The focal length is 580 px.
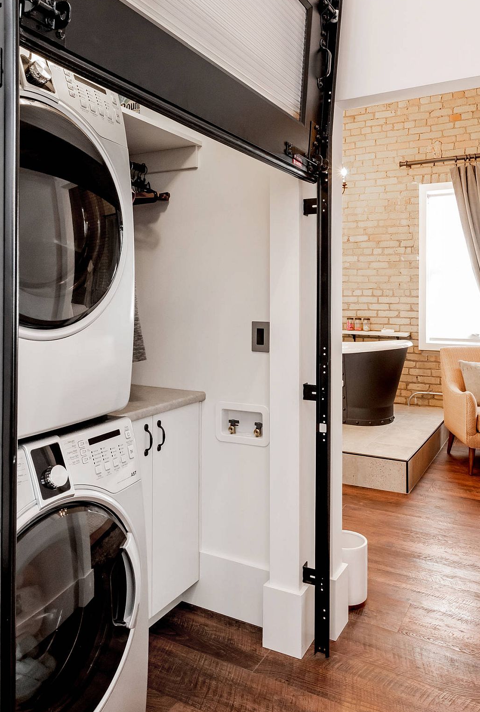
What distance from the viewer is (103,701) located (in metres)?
1.53

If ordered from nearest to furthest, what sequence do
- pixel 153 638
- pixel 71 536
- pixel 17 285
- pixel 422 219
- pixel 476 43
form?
pixel 17 285 < pixel 71 536 < pixel 476 43 < pixel 153 638 < pixel 422 219

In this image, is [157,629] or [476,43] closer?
[476,43]

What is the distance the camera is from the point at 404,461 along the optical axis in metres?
3.83

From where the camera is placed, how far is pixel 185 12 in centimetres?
130

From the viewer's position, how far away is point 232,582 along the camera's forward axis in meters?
2.43

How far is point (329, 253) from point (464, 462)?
3085mm

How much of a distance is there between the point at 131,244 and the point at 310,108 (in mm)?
835

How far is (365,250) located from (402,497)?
9.07ft

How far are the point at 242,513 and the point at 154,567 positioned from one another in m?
0.40

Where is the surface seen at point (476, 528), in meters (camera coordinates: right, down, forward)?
(1.33, 0.96, 3.29)

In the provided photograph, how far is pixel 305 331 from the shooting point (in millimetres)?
2158

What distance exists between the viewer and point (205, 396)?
2.44 m

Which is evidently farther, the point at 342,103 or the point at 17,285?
the point at 342,103

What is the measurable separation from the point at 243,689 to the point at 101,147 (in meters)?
1.78

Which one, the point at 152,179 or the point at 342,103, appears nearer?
the point at 342,103

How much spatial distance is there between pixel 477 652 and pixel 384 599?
0.45 metres

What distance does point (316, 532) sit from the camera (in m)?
2.16

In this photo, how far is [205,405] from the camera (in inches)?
96.6

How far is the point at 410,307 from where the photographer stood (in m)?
5.54

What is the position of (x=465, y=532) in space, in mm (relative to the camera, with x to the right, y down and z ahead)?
(1246, 963, 3234)

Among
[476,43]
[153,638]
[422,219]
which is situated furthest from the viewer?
[422,219]

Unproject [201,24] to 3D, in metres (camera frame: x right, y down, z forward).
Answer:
(-0.10, -0.83, 1.37)
